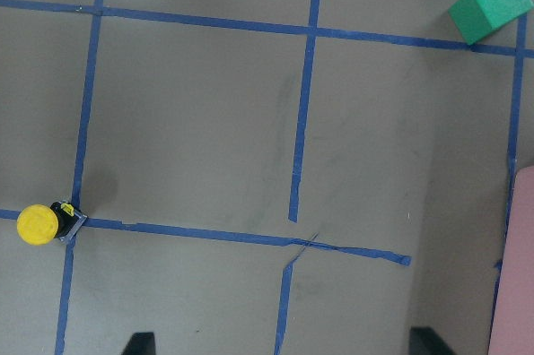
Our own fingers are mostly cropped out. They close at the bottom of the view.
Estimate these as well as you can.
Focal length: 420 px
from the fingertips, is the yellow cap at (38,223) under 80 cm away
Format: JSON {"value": true}
